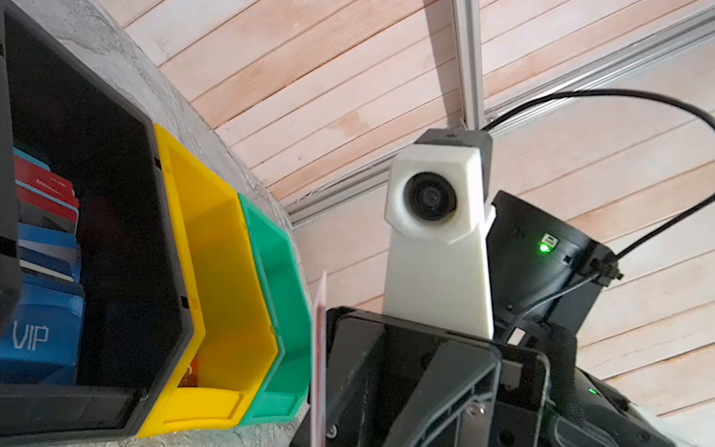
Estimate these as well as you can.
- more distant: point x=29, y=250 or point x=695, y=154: point x=695, y=154
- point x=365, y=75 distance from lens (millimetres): 758
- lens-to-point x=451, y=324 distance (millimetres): 223
